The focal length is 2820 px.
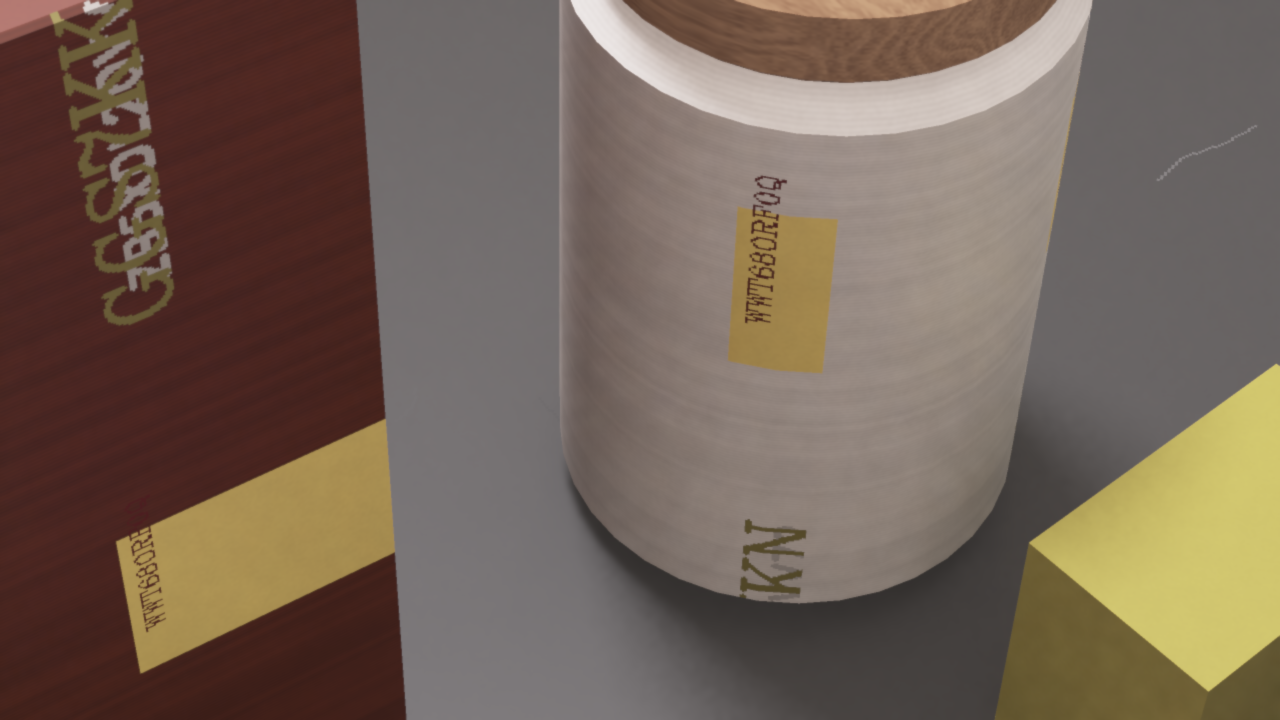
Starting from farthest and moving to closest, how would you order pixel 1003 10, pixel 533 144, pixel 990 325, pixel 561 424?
pixel 533 144, pixel 561 424, pixel 990 325, pixel 1003 10

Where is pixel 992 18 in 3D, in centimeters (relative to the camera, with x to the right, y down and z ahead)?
(4.7, -4.6, 37.7)

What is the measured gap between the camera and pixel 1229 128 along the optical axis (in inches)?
21.39

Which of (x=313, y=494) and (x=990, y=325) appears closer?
(x=313, y=494)

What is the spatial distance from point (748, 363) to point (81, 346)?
114mm

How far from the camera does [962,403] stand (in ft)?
1.42

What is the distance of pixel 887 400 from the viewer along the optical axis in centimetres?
42.2

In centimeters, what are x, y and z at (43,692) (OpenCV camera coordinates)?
(-8.0, 4.4, 37.6)

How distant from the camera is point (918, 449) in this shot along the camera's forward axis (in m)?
0.43

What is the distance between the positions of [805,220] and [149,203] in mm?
103

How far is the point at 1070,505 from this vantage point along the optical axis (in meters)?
0.48

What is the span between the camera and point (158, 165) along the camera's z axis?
0.33 meters

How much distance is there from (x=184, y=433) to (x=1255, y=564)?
159 mm

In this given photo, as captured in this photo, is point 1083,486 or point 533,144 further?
point 533,144

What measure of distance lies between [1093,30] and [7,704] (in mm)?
280

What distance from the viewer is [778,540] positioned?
444mm

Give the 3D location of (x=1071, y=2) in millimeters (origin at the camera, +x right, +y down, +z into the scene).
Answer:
(61, -50, 396)

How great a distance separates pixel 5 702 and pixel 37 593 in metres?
0.02

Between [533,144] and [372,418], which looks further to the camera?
[533,144]

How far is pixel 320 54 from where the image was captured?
328mm

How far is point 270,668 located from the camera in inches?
15.81

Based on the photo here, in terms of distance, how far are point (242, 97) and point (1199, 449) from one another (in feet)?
0.56

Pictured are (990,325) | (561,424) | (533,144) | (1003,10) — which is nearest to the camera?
(1003,10)
